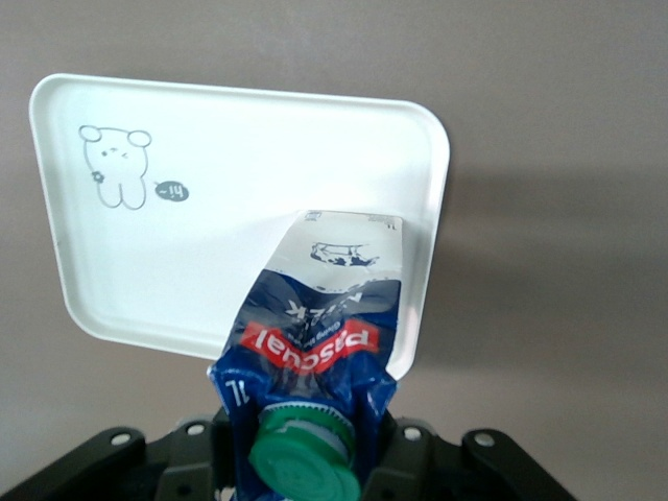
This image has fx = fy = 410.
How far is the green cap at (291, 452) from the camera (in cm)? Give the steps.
True size ≈ 2.8 cm
Edge pixels: (251, 452), (353, 452)
Apparent size = 353 - 251 = 102 px
Depth = focal length × true size / apparent size = 410 × 2.8 / 102 = 11.3 cm
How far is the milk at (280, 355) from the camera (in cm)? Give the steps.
True size ≈ 5.1 cm
Edge pixels: (222, 352), (388, 361)
Apparent size = √((388 - 222)² + (361 - 352)²) = 166 px
Depth = focal length × true size / apparent size = 410 × 5.1 / 166 = 12.6 cm
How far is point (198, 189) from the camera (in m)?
0.31
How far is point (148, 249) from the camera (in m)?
0.33
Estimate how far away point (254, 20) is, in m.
0.26
